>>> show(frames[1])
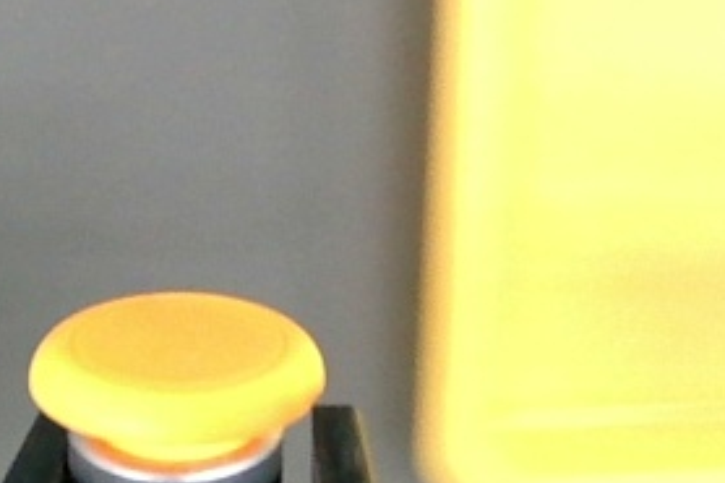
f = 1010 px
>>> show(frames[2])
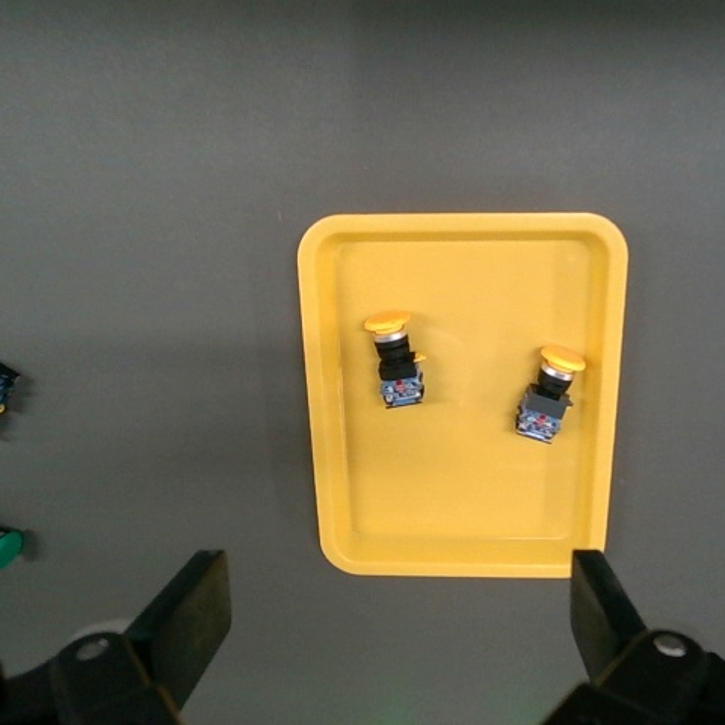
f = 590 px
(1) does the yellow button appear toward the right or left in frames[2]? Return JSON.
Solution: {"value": "right"}
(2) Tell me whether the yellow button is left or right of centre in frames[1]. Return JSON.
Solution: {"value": "left"}
